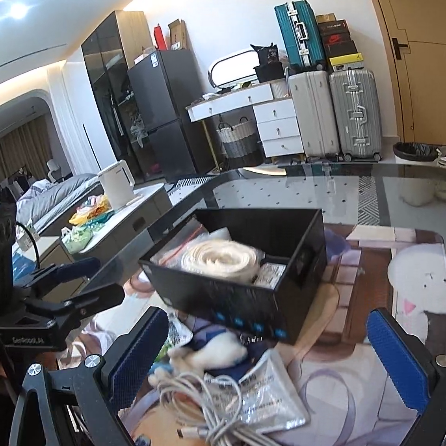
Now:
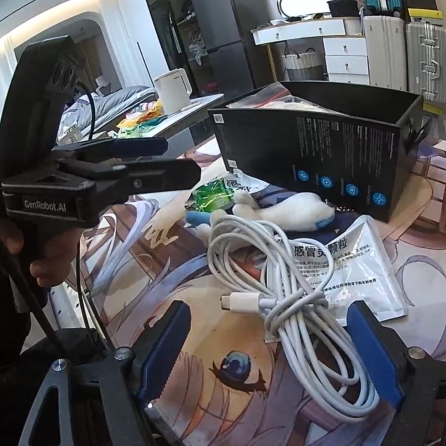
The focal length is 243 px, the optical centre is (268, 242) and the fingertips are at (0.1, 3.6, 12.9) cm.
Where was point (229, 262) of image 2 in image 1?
[175, 402]
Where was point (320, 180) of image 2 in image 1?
[234, 320]
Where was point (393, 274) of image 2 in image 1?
[295, 393]
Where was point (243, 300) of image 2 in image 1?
[188, 432]
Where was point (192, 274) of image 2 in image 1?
[154, 403]
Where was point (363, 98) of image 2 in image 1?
[267, 223]
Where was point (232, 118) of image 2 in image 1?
[157, 270]
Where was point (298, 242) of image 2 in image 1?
[220, 380]
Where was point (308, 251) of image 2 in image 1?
[228, 387]
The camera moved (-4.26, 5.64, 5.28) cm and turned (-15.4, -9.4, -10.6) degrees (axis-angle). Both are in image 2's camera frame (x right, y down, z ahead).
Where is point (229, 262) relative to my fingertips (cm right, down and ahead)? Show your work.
Match in image 1: (175, 402)
Lens distortion: too large to triangulate
Depth ≈ 14.1 cm
Right of the camera = (x - centre x) × depth / focal length = (229 - 268) × 14.1 / 243 = -2.3 cm
Down from the camera = (y - centre y) × depth / focal length = (262 - 242) × 14.1 / 243 = 1.2 cm
From the fingertips = (right, down, depth) - fingertips = (-2.3, 1.2, 14.1) - (0.1, 3.6, 12.9) = (-2.4, -2.4, 1.2) cm
Between the fingers? no
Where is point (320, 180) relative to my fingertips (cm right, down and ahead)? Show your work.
Match in image 1: (234, 320)
Lens distortion: too large to triangulate
Depth ≈ 17.9 cm
Right of the camera ≈ 4.0 cm
Down from the camera ≈ -4.8 cm
From the fingertips = (right, down, depth) - fingertips = (4.0, -4.8, 17.9) - (0.1, 3.6, 12.9) = (3.9, -8.4, 5.0) cm
Between the fingers? no
